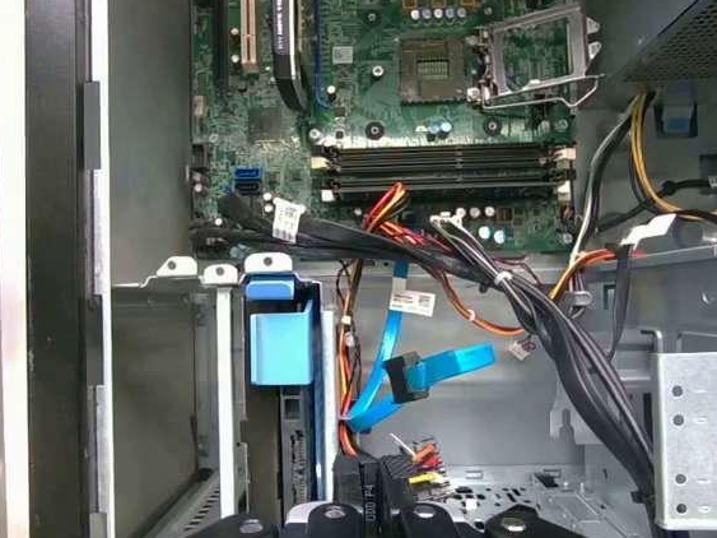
The camera is separated from the blue-framed silver disk at (280,343) by 182 mm.
The spot at (5,256) has a depth from the camera of 347 mm.
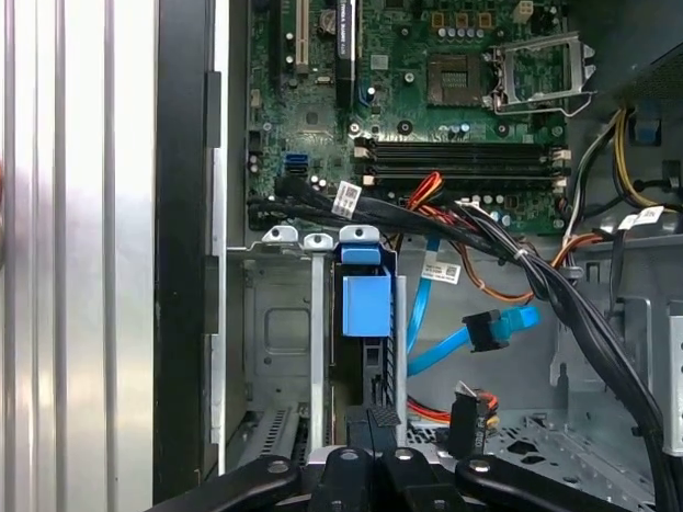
The camera is separated from the disk at (366,304) by 189 mm.
The spot at (386,334) has a depth from the camera of 189 mm.
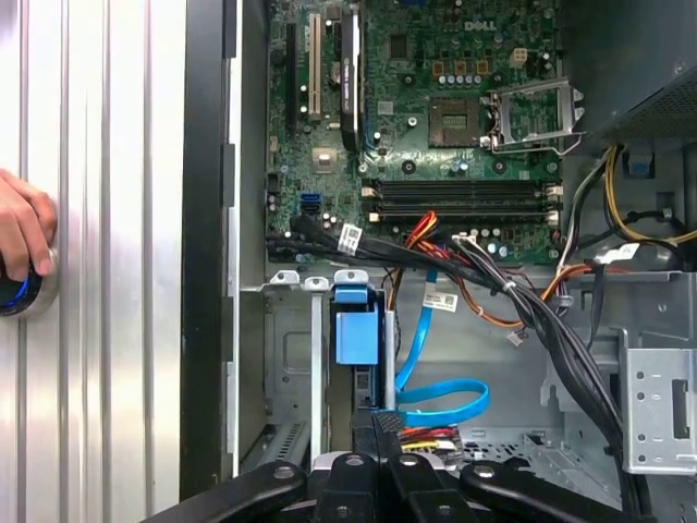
The camera is separated from the motherboard at (436,131) by 362 mm.
The spot at (68,491) has a depth from the camera of 386 mm.
